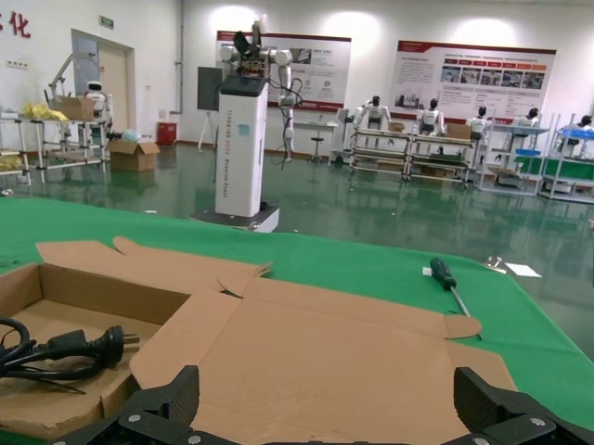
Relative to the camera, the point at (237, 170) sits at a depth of 2.54 m.
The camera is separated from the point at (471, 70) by 6.18 m.
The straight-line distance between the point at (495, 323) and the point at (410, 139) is 6.08 m.
